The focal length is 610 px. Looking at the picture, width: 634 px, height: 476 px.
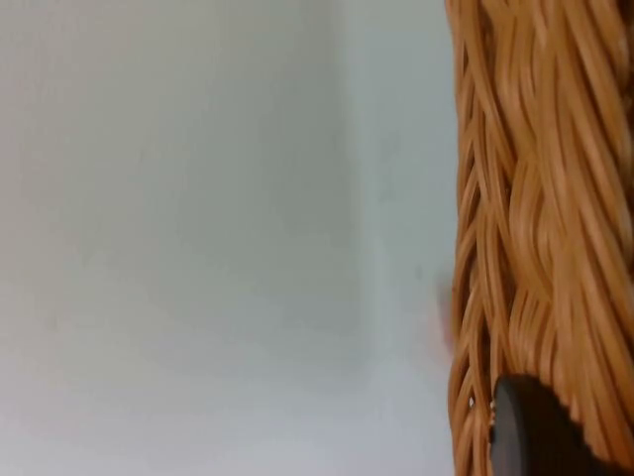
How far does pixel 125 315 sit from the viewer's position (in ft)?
1.134

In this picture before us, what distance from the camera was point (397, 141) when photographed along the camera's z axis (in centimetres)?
41.8

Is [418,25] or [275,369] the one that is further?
[418,25]

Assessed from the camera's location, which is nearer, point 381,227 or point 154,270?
point 154,270

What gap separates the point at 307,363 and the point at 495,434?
27.1 cm

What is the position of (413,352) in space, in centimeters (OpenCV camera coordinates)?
(6.4, 7.1, 41.7)

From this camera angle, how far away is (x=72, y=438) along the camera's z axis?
1.096ft

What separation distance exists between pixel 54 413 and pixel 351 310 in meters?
0.184

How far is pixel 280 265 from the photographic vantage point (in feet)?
1.254

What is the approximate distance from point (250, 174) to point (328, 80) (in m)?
0.084

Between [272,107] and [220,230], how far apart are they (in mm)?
85

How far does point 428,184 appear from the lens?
16.79 inches

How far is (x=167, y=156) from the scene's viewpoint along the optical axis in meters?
0.358

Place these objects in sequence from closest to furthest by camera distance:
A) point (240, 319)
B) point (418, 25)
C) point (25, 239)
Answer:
point (25, 239)
point (240, 319)
point (418, 25)

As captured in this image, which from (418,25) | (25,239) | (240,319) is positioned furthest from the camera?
(418,25)

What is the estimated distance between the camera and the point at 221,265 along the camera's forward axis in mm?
367

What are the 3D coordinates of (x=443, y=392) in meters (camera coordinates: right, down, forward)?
(0.085, 0.100, 0.425)

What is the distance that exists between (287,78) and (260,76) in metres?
0.018

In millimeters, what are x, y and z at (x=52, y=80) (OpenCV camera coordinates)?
(-147, -92, 336)

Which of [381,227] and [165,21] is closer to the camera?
[165,21]

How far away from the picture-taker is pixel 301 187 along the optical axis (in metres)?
0.390

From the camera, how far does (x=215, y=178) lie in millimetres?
368

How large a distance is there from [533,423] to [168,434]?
27.5cm
